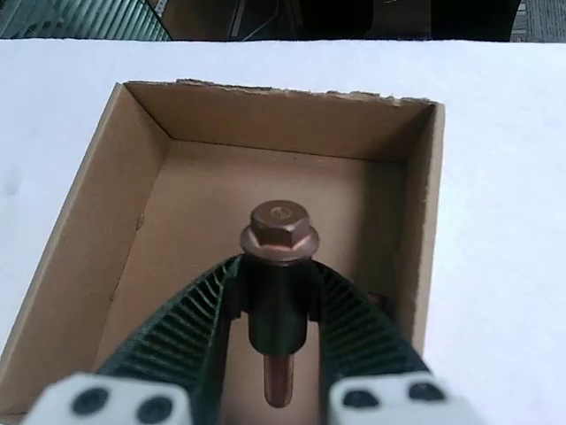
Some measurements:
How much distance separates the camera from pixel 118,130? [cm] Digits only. 20.0
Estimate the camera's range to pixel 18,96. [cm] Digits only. 29.0
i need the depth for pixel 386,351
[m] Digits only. 0.090
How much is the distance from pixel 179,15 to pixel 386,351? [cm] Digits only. 114.2
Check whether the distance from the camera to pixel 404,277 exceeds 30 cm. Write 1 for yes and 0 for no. 0
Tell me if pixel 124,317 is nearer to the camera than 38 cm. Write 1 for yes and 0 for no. 1
